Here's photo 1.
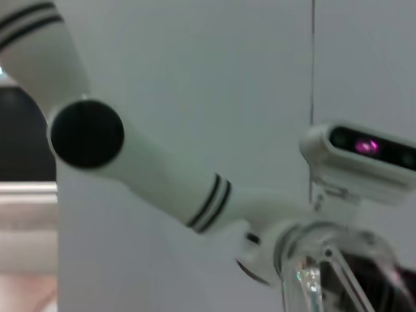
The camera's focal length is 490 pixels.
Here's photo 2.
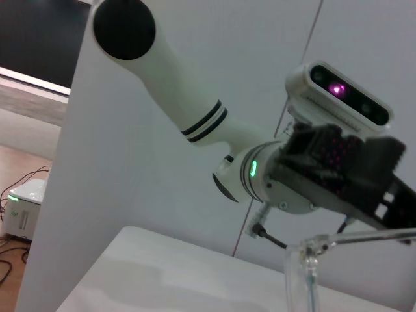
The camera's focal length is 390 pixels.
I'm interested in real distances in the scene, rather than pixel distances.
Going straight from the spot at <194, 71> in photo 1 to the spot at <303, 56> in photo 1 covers 6 inches.
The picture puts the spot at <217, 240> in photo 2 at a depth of 31 inches.
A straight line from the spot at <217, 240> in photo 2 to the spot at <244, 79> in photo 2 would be 13 inches long.
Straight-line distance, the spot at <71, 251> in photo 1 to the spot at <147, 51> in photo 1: 13 inches.
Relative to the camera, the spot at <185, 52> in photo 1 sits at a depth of 29 inches.
